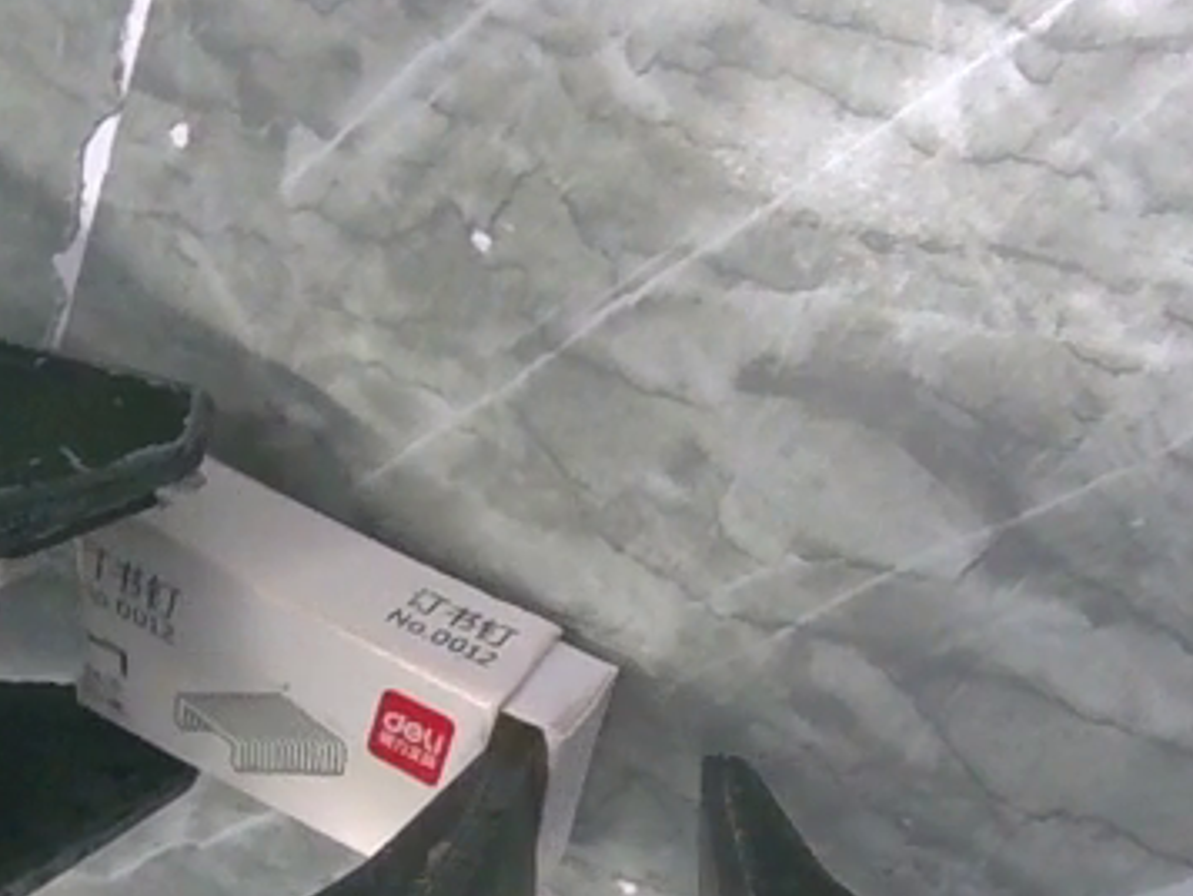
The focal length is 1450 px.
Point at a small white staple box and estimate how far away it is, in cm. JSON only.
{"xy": [299, 653], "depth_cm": 15.1}
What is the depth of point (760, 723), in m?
0.152
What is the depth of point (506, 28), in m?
0.130
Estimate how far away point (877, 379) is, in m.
0.130
